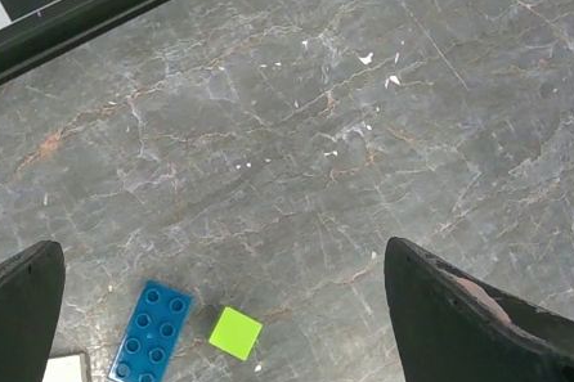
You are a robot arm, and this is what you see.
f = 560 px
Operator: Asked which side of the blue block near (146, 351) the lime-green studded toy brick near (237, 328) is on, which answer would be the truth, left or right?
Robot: right
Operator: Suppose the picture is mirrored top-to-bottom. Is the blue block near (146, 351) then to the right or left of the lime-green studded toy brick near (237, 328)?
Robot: left
